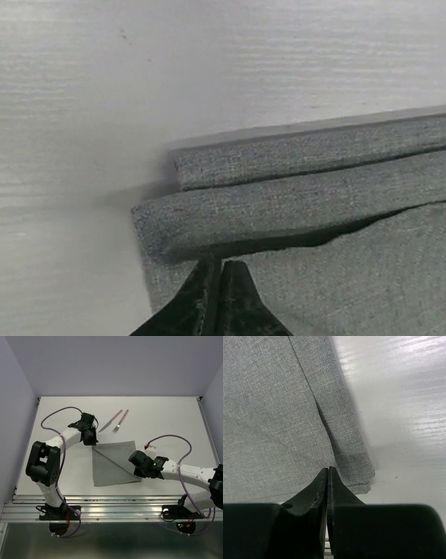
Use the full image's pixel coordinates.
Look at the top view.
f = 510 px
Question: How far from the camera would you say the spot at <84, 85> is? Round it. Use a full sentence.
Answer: The spot at <84, 85> is at a depth of 0.17 metres.

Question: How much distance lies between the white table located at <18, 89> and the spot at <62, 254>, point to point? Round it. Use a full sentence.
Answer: The distance separating the white table located at <18, 89> and the spot at <62, 254> is roughly 0.06 metres.

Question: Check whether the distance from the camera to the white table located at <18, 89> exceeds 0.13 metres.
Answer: Yes

